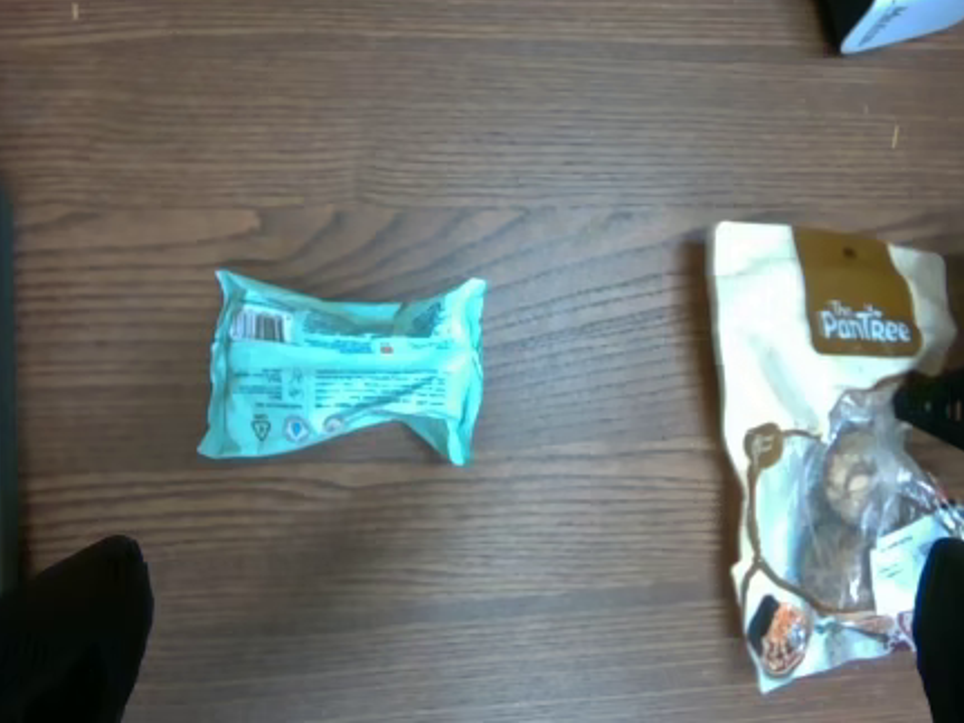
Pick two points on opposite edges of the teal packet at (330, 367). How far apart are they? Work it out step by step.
Actual span: about 12.3 cm
Opposite edges: (211, 364), (481, 372)
Span in pixels = sqrt((481 - 211)^2 + (372 - 364)^2) = 270 px
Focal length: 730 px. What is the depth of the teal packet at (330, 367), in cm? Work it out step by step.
Distance = focal length * actual span / span in pixels = 730 * 12.3 / 270 = 33.3 cm
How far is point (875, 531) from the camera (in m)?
0.378
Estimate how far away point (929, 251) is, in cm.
40.6
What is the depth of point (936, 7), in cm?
37.9
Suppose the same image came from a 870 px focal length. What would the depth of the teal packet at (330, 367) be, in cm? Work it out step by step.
Distance = focal length * actual span / span in pixels = 870 * 12.3 / 270 = 39.6 cm
